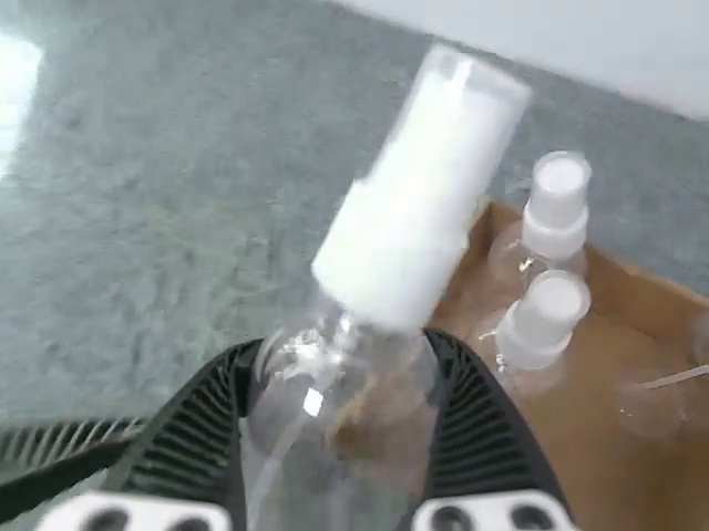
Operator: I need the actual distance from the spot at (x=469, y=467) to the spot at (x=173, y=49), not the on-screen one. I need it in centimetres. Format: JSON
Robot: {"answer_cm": 51.5}
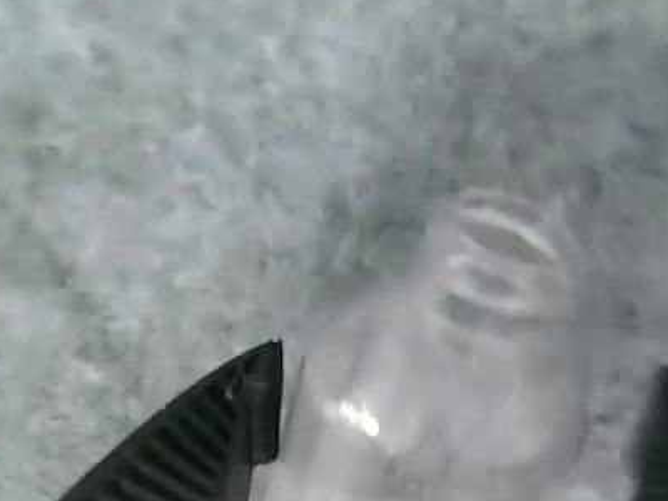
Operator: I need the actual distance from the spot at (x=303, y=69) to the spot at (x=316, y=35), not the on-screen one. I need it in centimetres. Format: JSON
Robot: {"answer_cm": 0.5}
